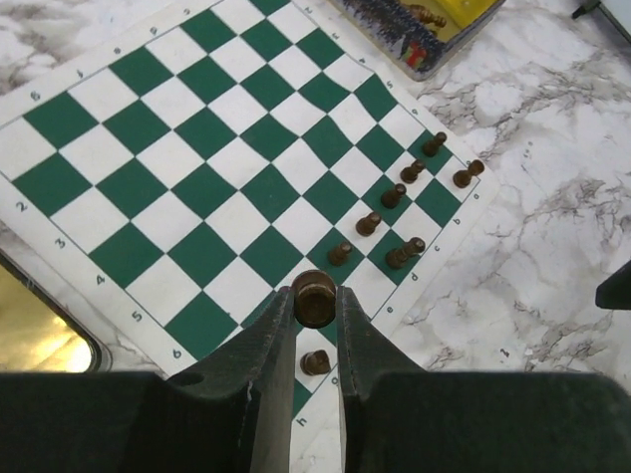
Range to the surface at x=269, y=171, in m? 0.362
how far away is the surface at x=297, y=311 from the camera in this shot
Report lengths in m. 0.144
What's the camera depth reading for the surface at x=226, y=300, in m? 0.320
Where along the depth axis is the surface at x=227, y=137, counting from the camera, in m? 0.363
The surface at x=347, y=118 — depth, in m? 0.398
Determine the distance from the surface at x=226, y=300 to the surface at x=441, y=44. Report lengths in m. 0.297
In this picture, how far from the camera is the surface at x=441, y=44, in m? 0.392
